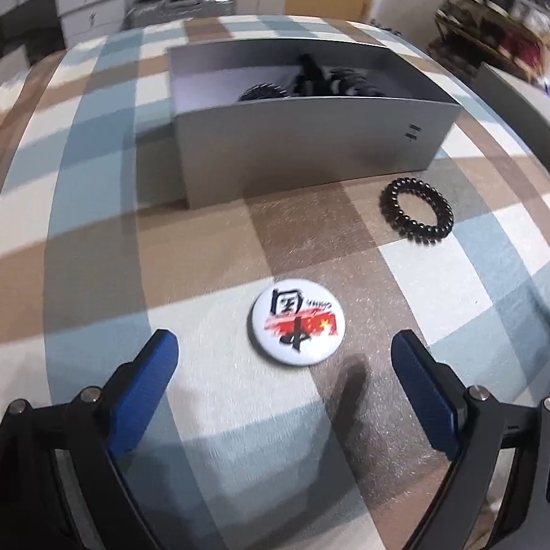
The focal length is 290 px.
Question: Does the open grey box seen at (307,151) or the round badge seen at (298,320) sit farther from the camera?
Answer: the open grey box

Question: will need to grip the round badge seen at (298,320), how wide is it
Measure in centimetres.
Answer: 4.4 cm

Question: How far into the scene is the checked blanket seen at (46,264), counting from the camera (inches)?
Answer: 5.1 in

